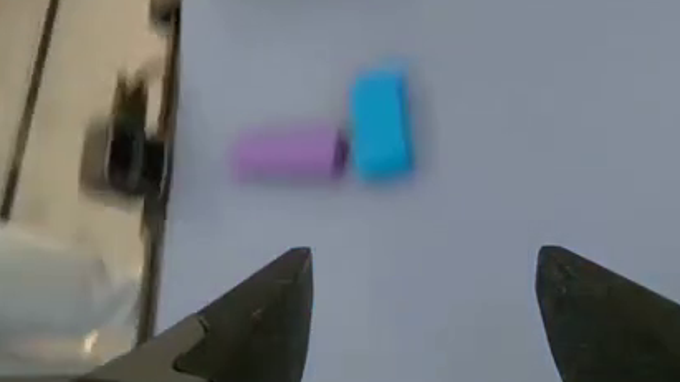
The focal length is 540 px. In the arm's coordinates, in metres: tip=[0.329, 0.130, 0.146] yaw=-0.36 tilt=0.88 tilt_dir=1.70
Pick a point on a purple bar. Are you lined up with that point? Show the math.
Purple bar: at (288, 151)
Where the gripper would land if lowered straight down: (566, 335)
Gap right in the image ≈ -0.138 m
Gap up in the image ≈ 0.108 m
Image right, in the arm's axes = (cos(yaw), sin(yaw)) = (cos(-0.36), sin(-0.36)) = (0.936, -0.352)
Image up, in the arm's axes = (-sin(yaw), cos(yaw)) = (0.352, 0.936)
Move = gap right × image right + gap up × image up = -0.138 × (0.936, -0.352) + 0.108 × (0.352, 0.936) = (-0.091, 0.150) m
New position = tip + move = (0.329, 0.130) + (-0.091, 0.150) = (0.238, 0.280) m
Length of the move = √((-0.091)² + 0.150²) = 0.175 m
Lined up (within 0.02 m)? 0.175 ≥ 0.02, so no
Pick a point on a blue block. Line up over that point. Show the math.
Blue block: at (381, 124)
Where the gripper would land if lowered straight down: (566, 335)
Gap right in the image ≈ -0.078 m
Gap up in the image ≈ 0.112 m
Image right, in the arm's axes = (cos(yaw), sin(yaw)) = (cos(-0.36), sin(-0.36)) = (0.936, -0.352)
Image up, in the arm's axes = (-sin(yaw), cos(yaw)) = (0.352, 0.936)
Move = gap right × image right + gap up × image up = -0.078 × (0.936, -0.352) + 0.112 × (0.352, 0.936) = (-0.034, 0.132) m
New position = tip + move = (0.329, 0.130) + (-0.034, 0.132) = (0.295, 0.262) m
Length of the move = √((-0.034)² + 0.132²) = 0.136 m
Already lined up (within 0.02 m)? 0.136 ≥ 0.02, so no
